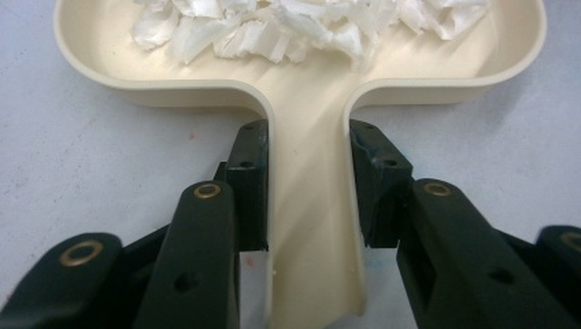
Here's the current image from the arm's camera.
**Question:** The surface at column 362, row 298 closer than the surface at column 96, row 17?
**Answer:** yes

**Question:** What's the distance between the surface at column 96, row 17 and the surface at column 362, row 298 in centimeters? A rough figure will do. Spell it out.
**Answer:** fourteen centimetres

**Question:** What distance is the surface at column 336, row 233 from the camera at in centimeters? A rough figure will do. Spell it out.
**Answer:** ten centimetres

**Question:** How far back from the lens is the surface at column 276, row 303 in centimeters? A rough figure will do. Spell it out.
**Answer:** nine centimetres

**Question:** How much is the distance from the surface at column 509, row 232 to the surface at column 247, row 65 in centimeters? A rough figure will do. Spell it out.
**Answer:** twelve centimetres

**Question:** Determine whether the surface at column 509, row 232 is positioned at a distance of less than 20 centimetres from the camera.
**Answer:** yes

**Question:** How far off is the surface at column 247, row 65 from whoever took this picture in centimeters? A rough figure will do. Spell it out.
**Answer:** eleven centimetres

**Question:** How far apart, point to point, are the surface at column 276, row 303 and the surface at column 265, row 196 in centimeters? A rough figure will do. Spell it out.
**Answer:** four centimetres

